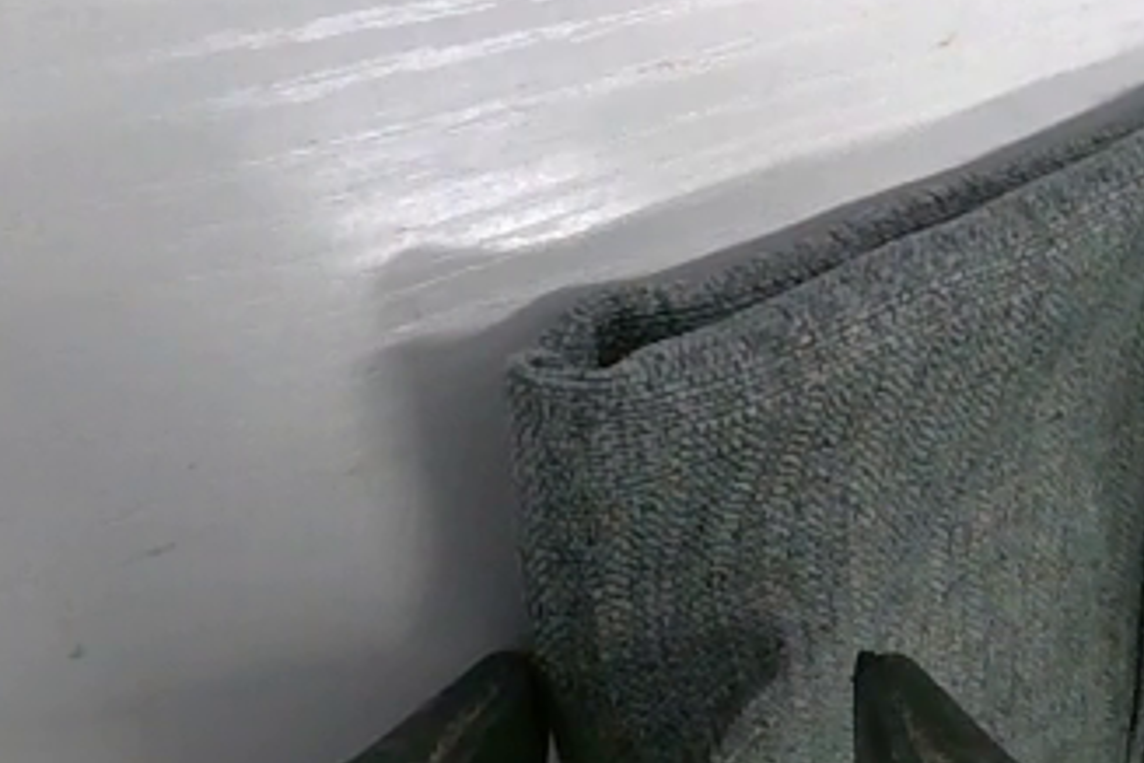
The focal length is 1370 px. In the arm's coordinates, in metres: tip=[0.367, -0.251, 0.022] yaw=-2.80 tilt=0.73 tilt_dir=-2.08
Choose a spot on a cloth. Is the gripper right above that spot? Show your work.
Cloth: pixel (1114, 418)
Spot straight below the gripper: (689, 669)
Offset right in the picture ≈ 0.070 m
Offset up in the picture ≈ 0.013 m
Picture right, in the arm's axes = (cos(yaw), sin(yaw)) = (cos(-2.80), sin(-2.80)) = (-0.942, -0.335)
Picture up, in the arm's axes = (-sin(yaw), cos(yaw)) = (0.335, -0.942)
Move = offset right × picture right + offset up × picture up = 0.070 × (-0.942, -0.335) + 0.013 × (0.335, -0.942) = (-0.062, -0.036) m
New position = tip + move = (0.367, -0.251) + (-0.062, -0.036) = (0.305, -0.287) m
Distance to move = √((-0.062)² + (-0.036)²) = 0.072 m
Lined up (within 0.02 m)? 0.072 ≥ 0.02, so no
